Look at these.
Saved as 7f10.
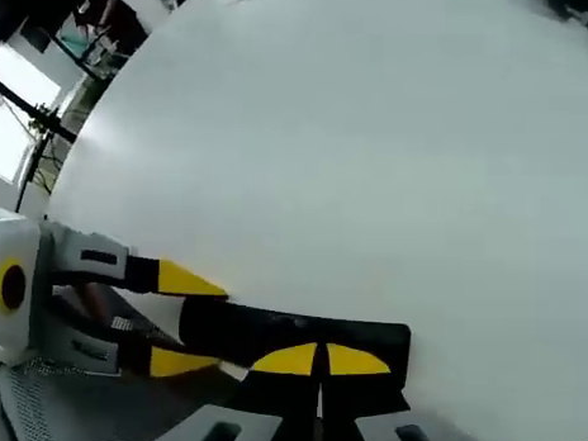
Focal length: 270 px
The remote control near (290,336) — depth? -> about 13 centimetres
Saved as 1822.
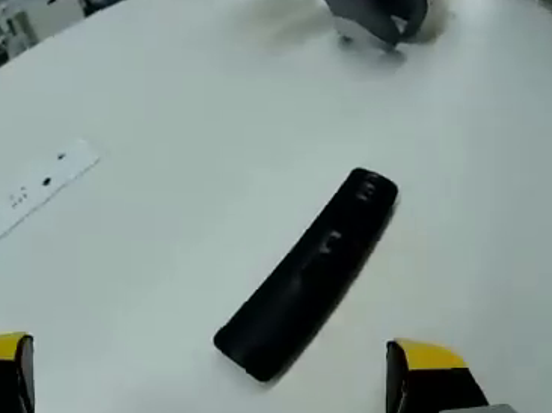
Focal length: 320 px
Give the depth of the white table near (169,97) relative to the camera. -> about 31 centimetres
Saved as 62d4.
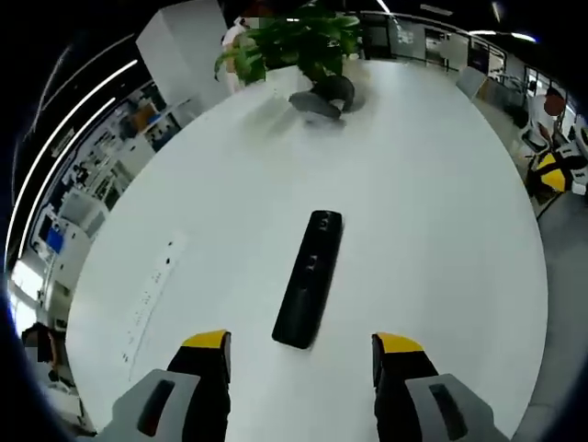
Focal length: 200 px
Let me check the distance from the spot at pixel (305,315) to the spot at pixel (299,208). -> about 14 centimetres
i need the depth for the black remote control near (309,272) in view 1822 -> about 18 centimetres
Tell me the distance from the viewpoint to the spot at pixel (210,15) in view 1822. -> about 48 centimetres
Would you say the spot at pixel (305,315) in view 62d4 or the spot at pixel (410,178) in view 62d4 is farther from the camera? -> the spot at pixel (410,178) in view 62d4
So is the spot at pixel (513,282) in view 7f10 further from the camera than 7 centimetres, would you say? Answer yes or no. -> yes
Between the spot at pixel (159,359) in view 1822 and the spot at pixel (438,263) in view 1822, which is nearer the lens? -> the spot at pixel (159,359) in view 1822
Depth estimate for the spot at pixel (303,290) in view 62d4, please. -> about 18 centimetres
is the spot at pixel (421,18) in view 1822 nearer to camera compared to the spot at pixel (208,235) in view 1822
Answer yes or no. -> no
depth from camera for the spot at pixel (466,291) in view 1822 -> about 18 centimetres
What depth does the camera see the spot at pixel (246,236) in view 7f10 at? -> about 19 centimetres
